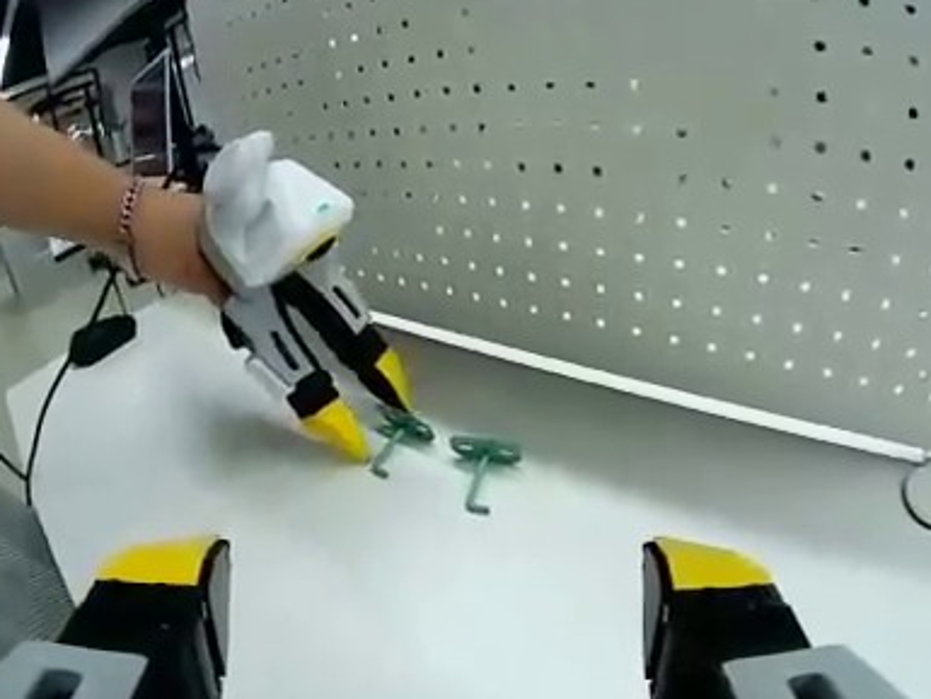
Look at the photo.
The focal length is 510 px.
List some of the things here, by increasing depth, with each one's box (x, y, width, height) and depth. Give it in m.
green hook: [450, 435, 72, 80], 0.301 m
green hook: [370, 406, 65, 73], 0.337 m

